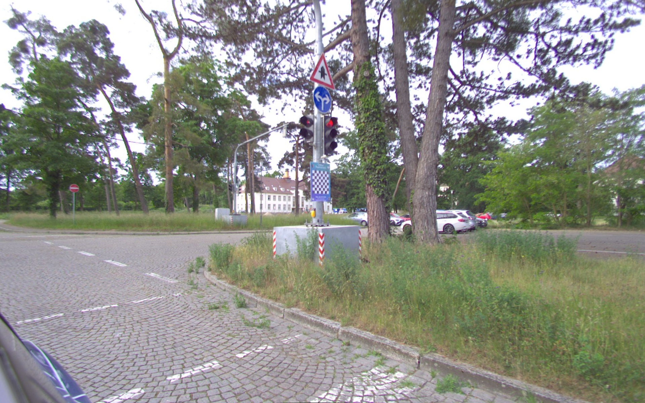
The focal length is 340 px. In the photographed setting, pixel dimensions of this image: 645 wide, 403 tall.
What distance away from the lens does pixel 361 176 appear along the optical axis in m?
10.1

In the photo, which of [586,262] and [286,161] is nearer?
[586,262]

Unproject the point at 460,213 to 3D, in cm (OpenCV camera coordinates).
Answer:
(927, 85, 2168)

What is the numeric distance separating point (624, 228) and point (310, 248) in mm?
26691

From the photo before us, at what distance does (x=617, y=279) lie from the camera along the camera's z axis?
5774 millimetres

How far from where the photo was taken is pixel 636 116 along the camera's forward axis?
22438mm

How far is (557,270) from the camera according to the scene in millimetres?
6277

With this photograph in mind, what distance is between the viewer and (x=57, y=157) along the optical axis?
83.8 ft

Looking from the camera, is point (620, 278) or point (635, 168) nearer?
point (620, 278)

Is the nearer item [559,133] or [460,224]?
[460,224]

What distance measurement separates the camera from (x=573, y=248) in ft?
23.3

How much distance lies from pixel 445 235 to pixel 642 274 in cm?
484

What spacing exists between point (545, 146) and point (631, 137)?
4.67 meters

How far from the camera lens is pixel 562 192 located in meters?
26.2

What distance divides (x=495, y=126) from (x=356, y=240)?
9.58m

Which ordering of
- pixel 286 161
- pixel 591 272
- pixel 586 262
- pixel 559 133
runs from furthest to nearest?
pixel 286 161 → pixel 559 133 → pixel 586 262 → pixel 591 272

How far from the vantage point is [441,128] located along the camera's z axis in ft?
33.6

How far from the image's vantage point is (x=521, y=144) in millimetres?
24290

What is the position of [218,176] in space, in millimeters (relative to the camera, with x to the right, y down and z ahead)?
(-11511, -2710, 39054)

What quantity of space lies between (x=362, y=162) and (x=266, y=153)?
186 feet

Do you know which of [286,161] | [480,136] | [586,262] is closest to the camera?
[586,262]

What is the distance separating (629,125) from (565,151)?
13.0 ft

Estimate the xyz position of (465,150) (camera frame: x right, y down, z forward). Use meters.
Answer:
(6.74, -2.20, 15.29)
